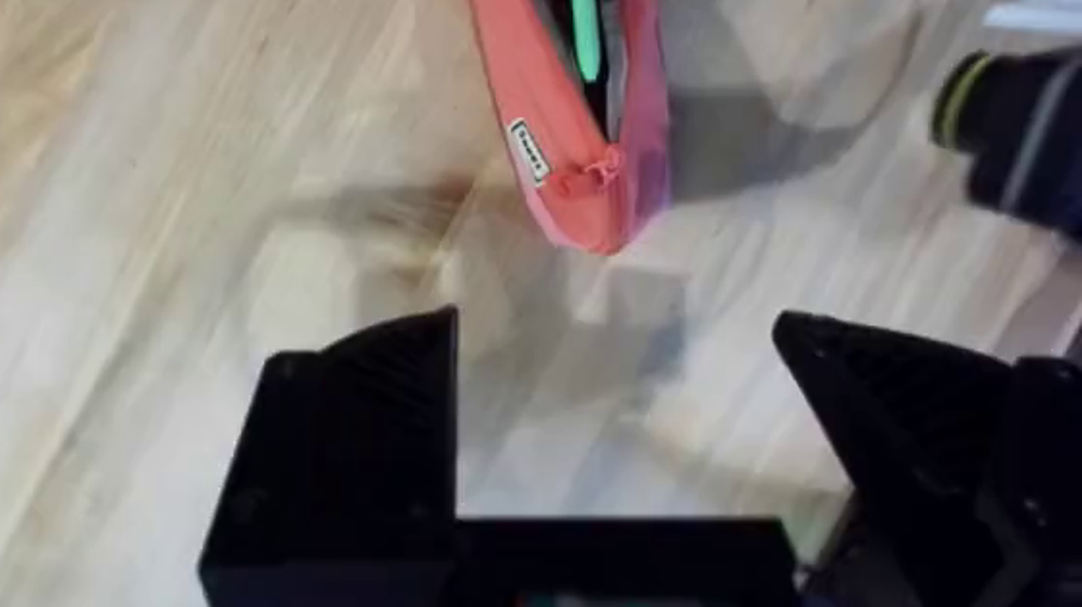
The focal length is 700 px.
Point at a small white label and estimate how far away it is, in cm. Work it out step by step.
Position in the image: (523, 141)
Endpoints: (512, 124), (543, 179)
Apparent size = √((543 − 512)² + (179 − 124)²) = 63 px
Actual size ≈ 3.3 cm
Depth = focal length × actual size ÷ apparent size = 700 × 3.3 ÷ 63 = 36.7 cm
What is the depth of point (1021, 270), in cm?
42.1
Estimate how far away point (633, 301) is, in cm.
41.7
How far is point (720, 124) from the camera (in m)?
0.42
